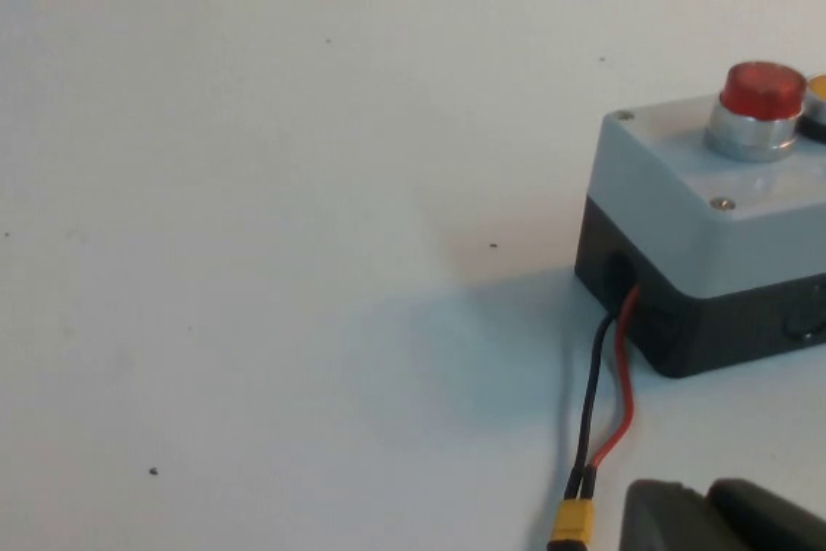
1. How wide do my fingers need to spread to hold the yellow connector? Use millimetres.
10mm.
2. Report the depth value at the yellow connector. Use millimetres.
262mm.
